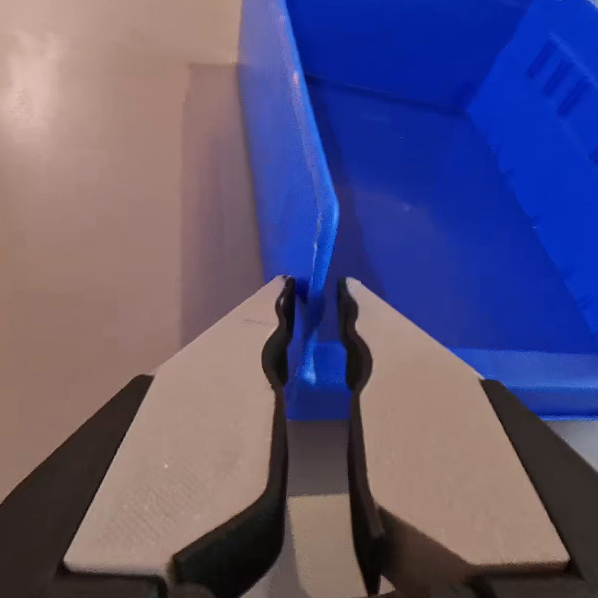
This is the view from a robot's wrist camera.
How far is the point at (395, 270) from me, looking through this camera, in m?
Close to 0.263 metres.

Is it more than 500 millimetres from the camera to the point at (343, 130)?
no

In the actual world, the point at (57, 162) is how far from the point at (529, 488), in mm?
It's about 250 millimetres.

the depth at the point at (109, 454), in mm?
Roughly 79 millimetres from the viewpoint.

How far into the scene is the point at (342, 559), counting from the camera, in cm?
16.3 centimetres or so.

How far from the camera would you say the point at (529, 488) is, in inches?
Its depth is about 2.8 inches.

